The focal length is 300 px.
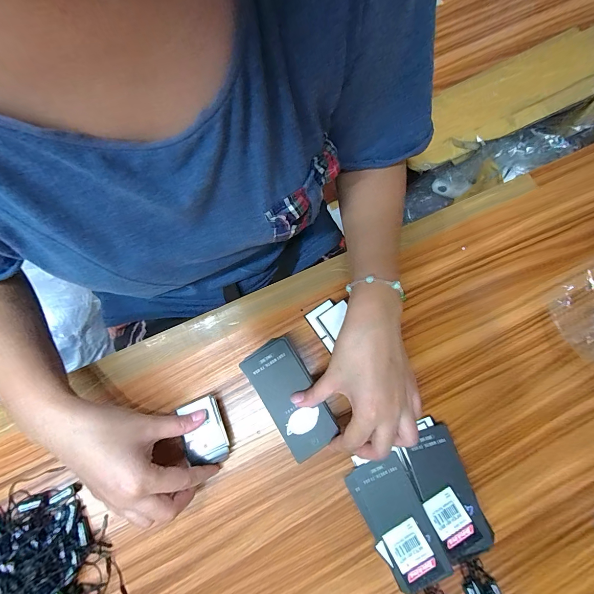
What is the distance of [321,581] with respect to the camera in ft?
0.980

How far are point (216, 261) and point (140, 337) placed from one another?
208mm

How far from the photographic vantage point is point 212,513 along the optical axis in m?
0.308

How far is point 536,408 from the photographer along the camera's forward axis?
373 mm

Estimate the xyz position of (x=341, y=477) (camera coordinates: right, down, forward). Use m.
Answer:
(0.046, 0.185, 0.317)

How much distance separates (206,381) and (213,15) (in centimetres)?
30.4

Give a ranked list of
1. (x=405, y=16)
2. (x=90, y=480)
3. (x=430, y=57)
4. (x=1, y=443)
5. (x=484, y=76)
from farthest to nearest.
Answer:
(x=484, y=76)
(x=1, y=443)
(x=90, y=480)
(x=430, y=57)
(x=405, y=16)

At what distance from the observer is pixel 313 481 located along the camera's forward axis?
31.7cm

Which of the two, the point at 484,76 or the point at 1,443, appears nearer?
the point at 1,443

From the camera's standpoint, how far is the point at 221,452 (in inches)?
12.10

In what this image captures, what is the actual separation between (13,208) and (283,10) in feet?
0.589

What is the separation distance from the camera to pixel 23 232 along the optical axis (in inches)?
7.53

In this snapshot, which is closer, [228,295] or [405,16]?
[405,16]

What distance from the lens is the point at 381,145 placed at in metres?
0.284

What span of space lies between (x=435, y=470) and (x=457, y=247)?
0.258 m

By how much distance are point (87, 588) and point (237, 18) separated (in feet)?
1.525

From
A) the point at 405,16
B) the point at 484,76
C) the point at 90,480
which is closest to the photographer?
the point at 405,16

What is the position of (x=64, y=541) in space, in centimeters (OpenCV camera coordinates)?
(-21.7, 22.8, 29.4)

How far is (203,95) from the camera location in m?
0.164

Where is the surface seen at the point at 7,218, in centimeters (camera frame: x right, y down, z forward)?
(-17.0, -4.7, 18.0)

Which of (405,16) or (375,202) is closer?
(405,16)

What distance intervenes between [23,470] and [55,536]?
75mm

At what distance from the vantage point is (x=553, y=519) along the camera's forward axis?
1.093 ft
